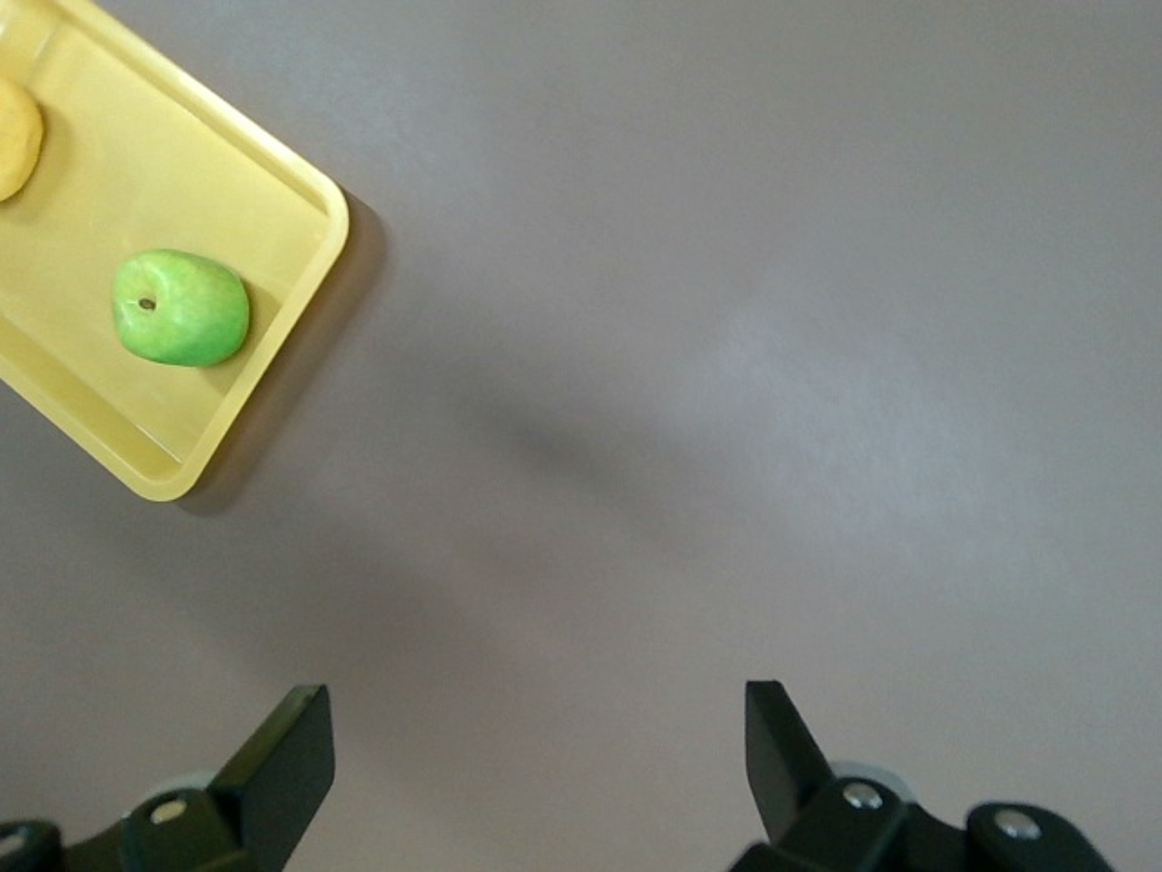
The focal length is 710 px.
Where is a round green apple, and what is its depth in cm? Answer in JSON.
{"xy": [178, 304], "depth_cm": 44.0}
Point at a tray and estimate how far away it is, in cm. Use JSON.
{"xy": [151, 164], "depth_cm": 51.7}
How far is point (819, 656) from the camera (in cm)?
44.3
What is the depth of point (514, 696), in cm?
48.3
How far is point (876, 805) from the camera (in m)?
0.100
